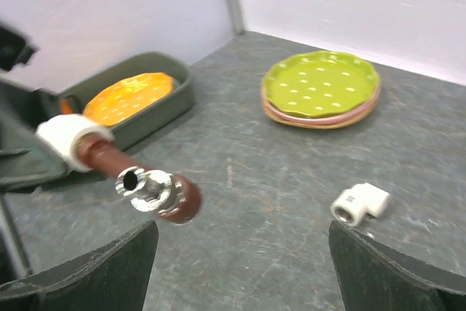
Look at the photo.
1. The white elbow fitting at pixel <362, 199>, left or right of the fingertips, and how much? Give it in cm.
14.1 cm right
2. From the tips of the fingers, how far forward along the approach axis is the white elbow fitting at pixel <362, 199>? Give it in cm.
about 14.1 cm
